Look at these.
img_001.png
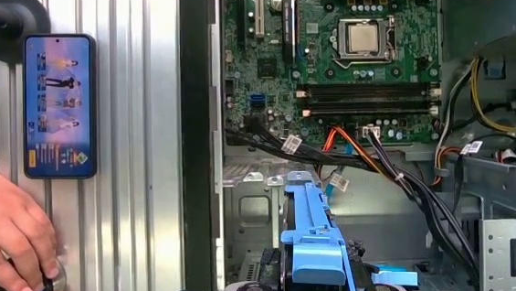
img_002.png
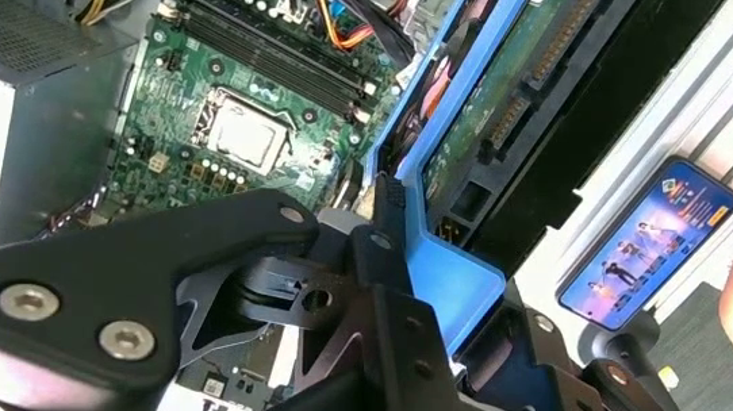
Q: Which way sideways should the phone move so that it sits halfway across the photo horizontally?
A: left
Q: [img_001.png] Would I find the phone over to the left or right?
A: left
